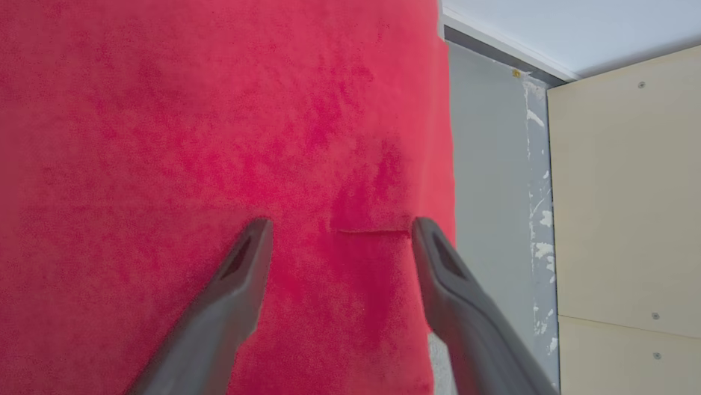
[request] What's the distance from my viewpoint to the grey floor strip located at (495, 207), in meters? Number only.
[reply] 0.781
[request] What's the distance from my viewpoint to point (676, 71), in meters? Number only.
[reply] 0.734
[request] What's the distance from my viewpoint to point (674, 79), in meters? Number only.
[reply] 0.738
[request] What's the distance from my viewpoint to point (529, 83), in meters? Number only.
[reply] 0.932
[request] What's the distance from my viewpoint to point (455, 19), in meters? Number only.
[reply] 0.690
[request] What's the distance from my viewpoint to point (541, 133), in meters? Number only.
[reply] 0.958
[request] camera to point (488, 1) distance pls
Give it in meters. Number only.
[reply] 0.627
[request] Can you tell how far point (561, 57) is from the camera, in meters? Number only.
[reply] 0.795
